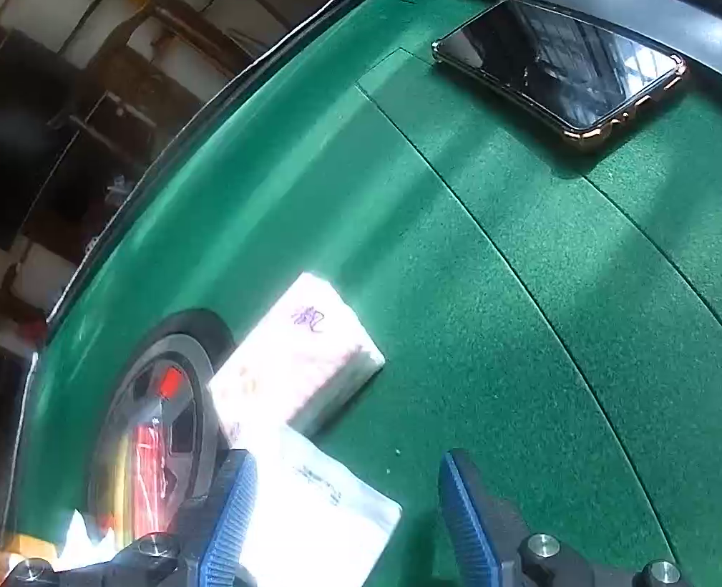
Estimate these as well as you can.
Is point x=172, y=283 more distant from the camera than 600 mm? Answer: no
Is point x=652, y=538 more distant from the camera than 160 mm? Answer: no
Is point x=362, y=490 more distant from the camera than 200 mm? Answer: no
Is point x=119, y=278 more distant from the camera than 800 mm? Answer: no
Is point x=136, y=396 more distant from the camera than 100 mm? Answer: yes
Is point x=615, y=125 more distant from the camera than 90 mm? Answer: yes
